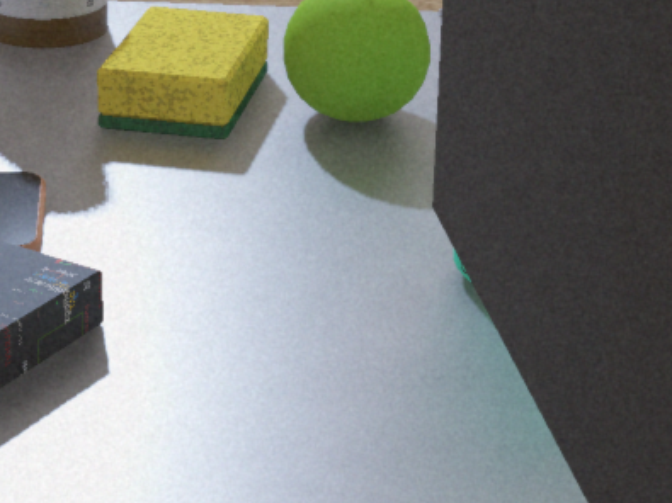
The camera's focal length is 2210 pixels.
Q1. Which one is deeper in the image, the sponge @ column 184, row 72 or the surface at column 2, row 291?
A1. the sponge @ column 184, row 72

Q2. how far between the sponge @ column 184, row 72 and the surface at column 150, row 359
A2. 21.9 cm

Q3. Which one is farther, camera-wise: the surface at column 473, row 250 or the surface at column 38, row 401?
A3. the surface at column 38, row 401

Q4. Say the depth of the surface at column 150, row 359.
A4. 79.8 cm

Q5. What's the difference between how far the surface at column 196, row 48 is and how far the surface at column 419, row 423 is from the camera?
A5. 25.0 cm

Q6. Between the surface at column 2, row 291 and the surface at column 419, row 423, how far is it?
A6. 15.8 cm

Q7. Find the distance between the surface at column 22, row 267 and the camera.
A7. 81.2 cm

